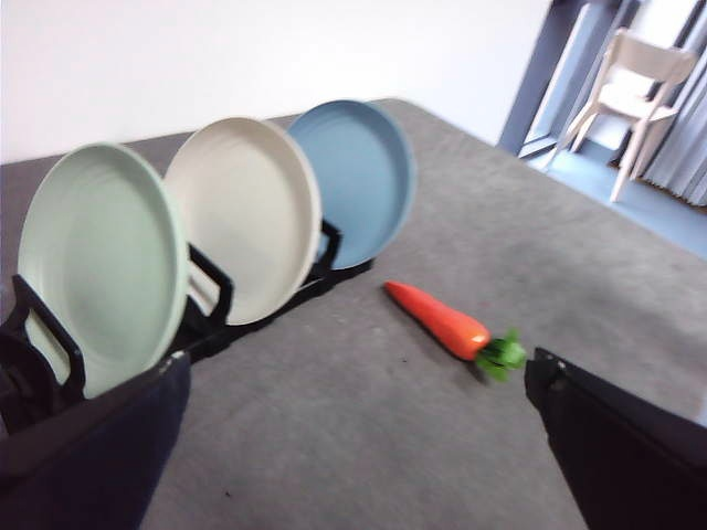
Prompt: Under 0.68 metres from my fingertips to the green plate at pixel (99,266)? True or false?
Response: True

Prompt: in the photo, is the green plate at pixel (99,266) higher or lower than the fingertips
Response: The green plate at pixel (99,266) is higher in the photo.

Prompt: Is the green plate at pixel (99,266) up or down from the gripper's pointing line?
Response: In gripper coordinates, the vertical direction toward the green plate at pixel (99,266) is down.

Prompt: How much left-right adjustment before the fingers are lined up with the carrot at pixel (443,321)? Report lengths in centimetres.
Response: To line the gripper up with the carrot at pixel (443,321), it needs to move 9.0 centimetres to the right.

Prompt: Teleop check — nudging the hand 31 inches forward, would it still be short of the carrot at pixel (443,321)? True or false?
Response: False

